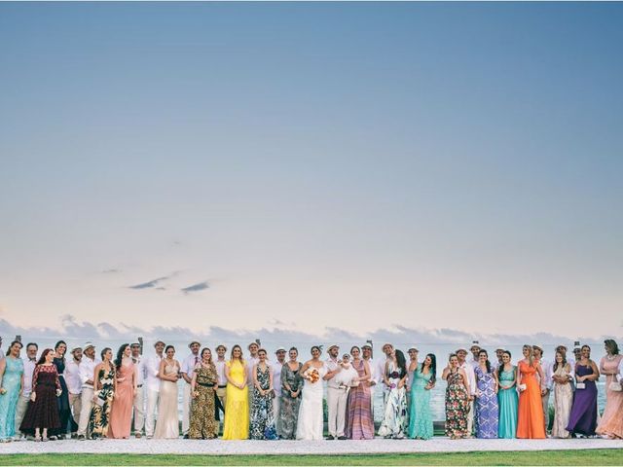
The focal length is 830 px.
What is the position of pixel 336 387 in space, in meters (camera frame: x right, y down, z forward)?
(0.56, 3.48, 18.59)

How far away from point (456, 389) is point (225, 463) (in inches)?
246

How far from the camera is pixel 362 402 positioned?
18.3m

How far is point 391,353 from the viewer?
736 inches

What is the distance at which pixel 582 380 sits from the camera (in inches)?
726

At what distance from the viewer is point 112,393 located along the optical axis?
700 inches

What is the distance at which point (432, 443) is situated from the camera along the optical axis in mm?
17438

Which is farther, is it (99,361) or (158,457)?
(99,361)

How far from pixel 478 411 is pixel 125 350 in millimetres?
7999

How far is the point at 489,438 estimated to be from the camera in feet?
60.2

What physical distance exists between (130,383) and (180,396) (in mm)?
22561

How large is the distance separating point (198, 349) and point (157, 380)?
1176 mm

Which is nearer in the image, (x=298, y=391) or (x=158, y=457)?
(x=158, y=457)

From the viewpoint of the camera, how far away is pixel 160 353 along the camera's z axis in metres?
18.6

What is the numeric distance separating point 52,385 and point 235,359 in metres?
3.90

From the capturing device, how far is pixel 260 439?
59.7ft

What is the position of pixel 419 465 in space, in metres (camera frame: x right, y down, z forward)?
(1.85, 4.00, 14.20)

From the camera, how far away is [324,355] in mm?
19000

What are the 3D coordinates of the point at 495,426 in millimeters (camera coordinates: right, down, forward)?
(4132, 4329, 18484)

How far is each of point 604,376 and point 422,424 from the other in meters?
4.27
